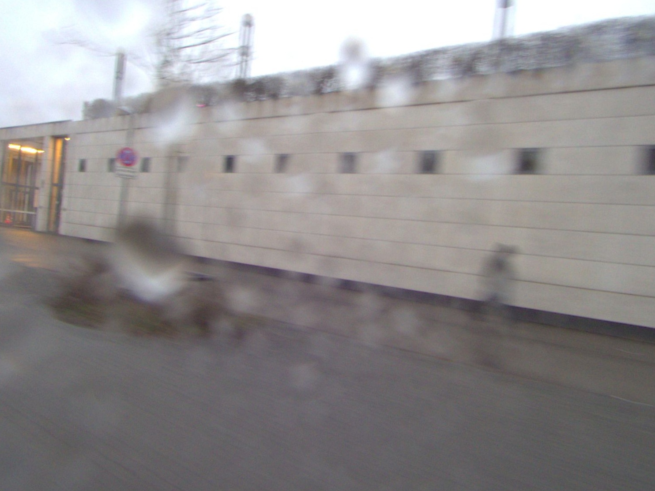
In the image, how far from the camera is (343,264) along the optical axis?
42.1 ft

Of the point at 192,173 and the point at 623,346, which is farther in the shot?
the point at 192,173

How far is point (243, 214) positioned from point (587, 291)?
10.2 metres

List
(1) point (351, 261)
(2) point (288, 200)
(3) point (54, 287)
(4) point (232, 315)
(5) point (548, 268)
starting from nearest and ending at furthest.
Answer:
(4) point (232, 315) < (3) point (54, 287) < (5) point (548, 268) < (1) point (351, 261) < (2) point (288, 200)

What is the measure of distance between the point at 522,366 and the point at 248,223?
9.21 meters

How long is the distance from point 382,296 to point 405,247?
4.78 ft

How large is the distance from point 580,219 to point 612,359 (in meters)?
3.86

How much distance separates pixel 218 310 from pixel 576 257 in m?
8.04

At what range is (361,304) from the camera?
972cm

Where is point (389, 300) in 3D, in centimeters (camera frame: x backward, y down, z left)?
(-1113, 135, -158)

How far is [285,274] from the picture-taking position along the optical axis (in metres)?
13.8

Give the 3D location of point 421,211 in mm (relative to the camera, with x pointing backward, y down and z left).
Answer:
(-11734, -869, -2495)

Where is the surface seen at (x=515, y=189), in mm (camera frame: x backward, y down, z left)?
(-10593, -1285, -4454)

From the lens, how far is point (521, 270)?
10.4 metres

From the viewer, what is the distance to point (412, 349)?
1152 cm

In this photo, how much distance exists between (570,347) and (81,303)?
314 inches

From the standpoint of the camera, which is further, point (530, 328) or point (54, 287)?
point (530, 328)

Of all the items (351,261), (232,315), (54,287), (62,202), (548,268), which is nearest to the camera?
(232,315)

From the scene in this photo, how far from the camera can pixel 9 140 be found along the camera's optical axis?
82.1ft

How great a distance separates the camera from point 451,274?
11217 millimetres

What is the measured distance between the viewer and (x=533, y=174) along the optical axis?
10.4m

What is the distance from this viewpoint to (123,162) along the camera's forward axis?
1304cm

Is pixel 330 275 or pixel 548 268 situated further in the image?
pixel 330 275
